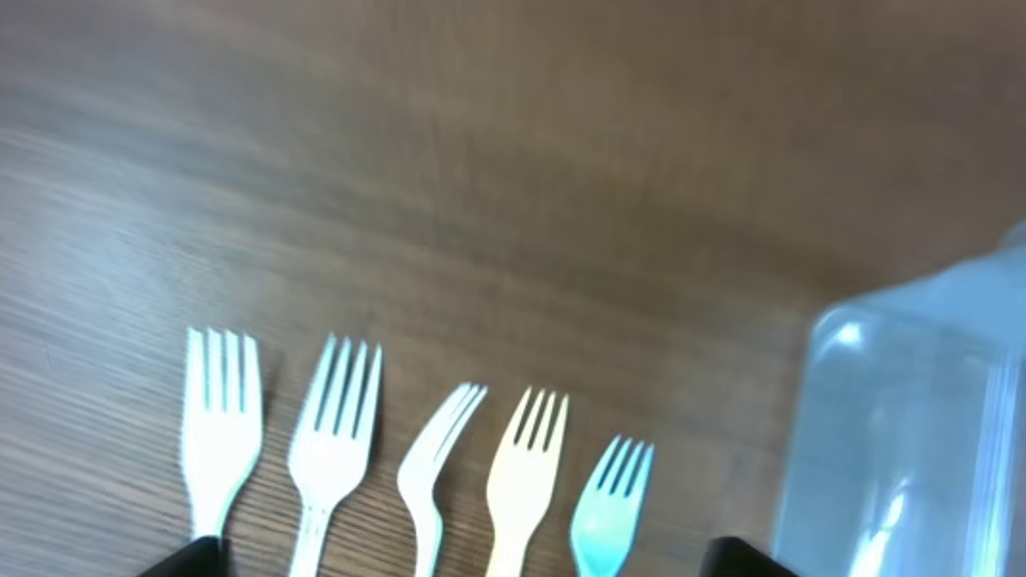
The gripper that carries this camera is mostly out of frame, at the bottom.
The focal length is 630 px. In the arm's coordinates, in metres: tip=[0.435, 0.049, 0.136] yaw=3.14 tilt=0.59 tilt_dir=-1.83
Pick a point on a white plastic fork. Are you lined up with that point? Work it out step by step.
White plastic fork: pixel (432, 443)
Where the gripper would land: (408, 477)
Gap right in the picture ≈ 0.009 m
Gap up in the picture ≈ 0.013 m
Picture right, in the arm's axes = (cos(yaw), sin(yaw)) = (cos(3.14), sin(3.14)) = (-1.000, 0.002)
Picture up, in the arm's axes = (-sin(yaw), cos(yaw)) = (-0.002, -1.000)
Move = gap right · picture right + gap up · picture up = 0.009 · (-1.000, 0.002) + 0.013 · (-0.002, -1.000) = (-0.009, -0.013) m
Target = tip + move = (0.435, 0.049) + (-0.009, -0.013) = (0.426, 0.036) m
Distance to move = √((-0.009)² + (-0.013)²) = 0.016 m
Lined up (within 0.02 m)? 0.016 < 0.02, so yes
